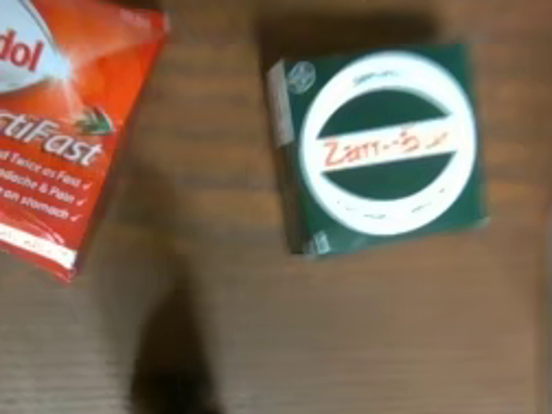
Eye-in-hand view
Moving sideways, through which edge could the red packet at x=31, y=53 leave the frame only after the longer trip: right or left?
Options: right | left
right
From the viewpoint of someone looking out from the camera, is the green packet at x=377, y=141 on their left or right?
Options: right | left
right
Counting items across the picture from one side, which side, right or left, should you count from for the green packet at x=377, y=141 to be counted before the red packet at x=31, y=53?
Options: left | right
right
